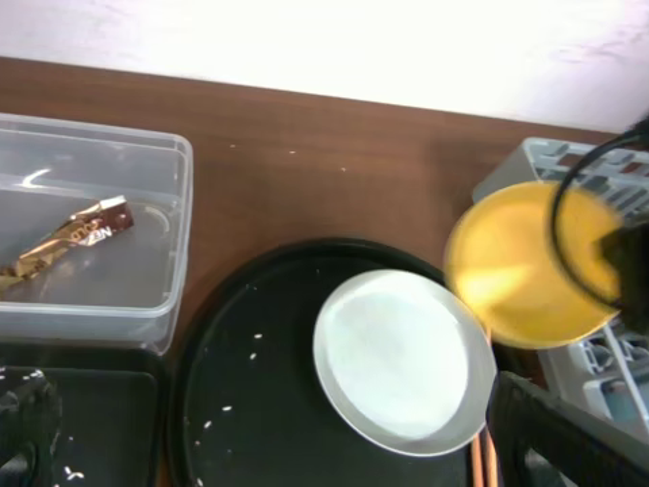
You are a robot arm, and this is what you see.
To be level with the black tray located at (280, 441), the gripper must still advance 8 inches.
